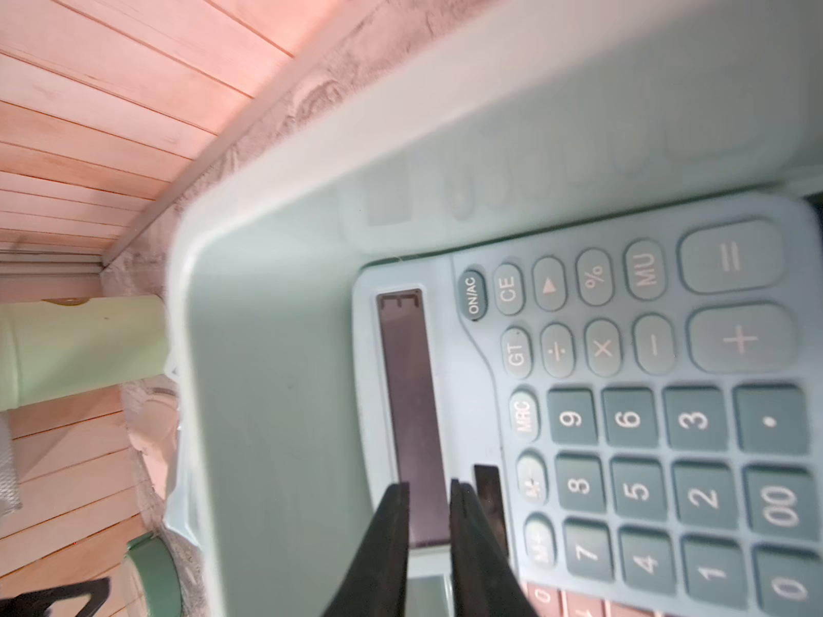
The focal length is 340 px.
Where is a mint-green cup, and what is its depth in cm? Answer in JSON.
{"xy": [70, 352], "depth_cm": 37.3}
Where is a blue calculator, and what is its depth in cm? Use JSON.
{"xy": [679, 426], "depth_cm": 10.3}
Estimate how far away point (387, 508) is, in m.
0.080
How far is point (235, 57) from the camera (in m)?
0.301
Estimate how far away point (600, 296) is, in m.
0.111
